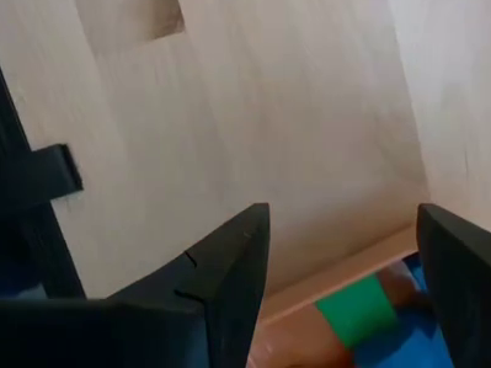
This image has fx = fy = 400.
Taken left-right from the claw, the blue block at <426, 341> is located 0.042 meters to the right.
The in-plane displacement between the gripper axis and the green block at <355, 309> amounts to 0.012 meters to the right and 0.077 meters down.
Projected onto the approach axis, the distance from the fingertips to the blue block at <426, 341> comes to 0.035 meters.
The approach depth from the fingertips to the green block at <355, 309> is about 0.049 meters.
